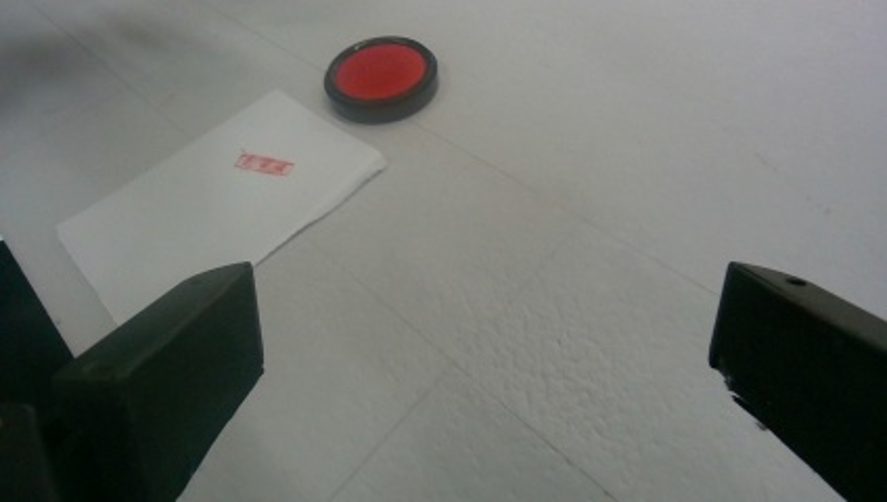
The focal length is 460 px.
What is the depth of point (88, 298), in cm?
21.7
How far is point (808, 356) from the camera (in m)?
0.07
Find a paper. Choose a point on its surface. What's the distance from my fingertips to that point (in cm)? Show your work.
Where the fingertips would meet: at (478, 276), depth ≈ 11.2 cm
Paper: at (220, 214), depth ≈ 23.8 cm
Forward = object depth - fingertip depth = 23.8 - 11.2 = 12.6 cm
Right of the fingertips ≈ -12.5 cm
Down from the fingertips ≈ -2.5 cm
Distance = √(forward² + right² + down²) = √(12.6² + (-12.5)² + (-2.5)²) = 17.9 cm
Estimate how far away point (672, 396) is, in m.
0.17
